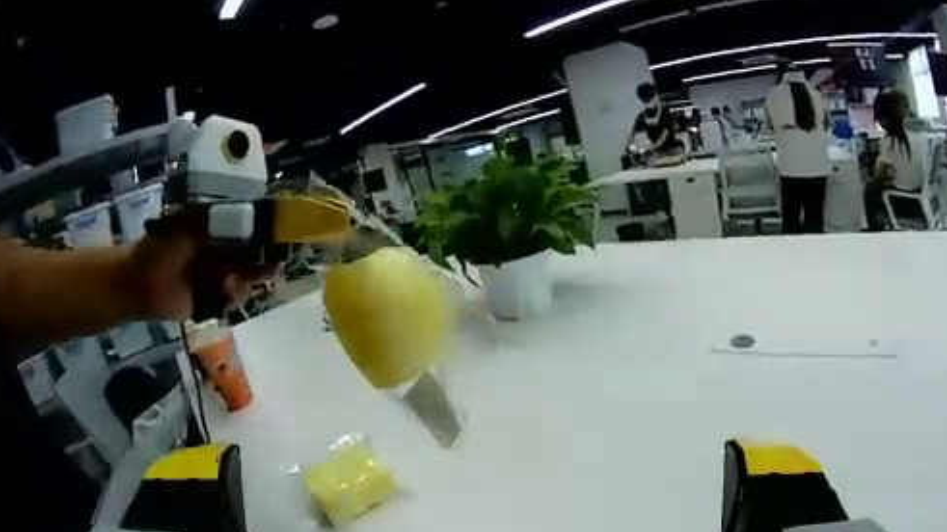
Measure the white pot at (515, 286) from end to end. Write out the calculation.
Physical span ~ 13.3 cm
Edges: (486, 296), (549, 281)
Span in pixels = sqrt((549 - 486)**2 + (296 - 281)**2) = 65 px
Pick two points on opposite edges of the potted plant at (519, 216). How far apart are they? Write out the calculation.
Physical span ~ 28.5 cm
Edges: (475, 265), (569, 163)
Span in pixels = sqrt((569 - 475)**2 + (265 - 163)**2) = 139 px
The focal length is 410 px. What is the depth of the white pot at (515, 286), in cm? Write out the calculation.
Depth = focal length * physical span / span in pixels = 410 * 13.3 / 65 = 83.9 cm
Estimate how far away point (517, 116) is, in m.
5.60
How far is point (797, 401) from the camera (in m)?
0.34
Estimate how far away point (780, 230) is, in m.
2.42
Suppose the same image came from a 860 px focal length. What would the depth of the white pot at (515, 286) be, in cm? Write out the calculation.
Depth = focal length * physical span / span in pixels = 860 * 13.3 / 65 = 176.0 cm
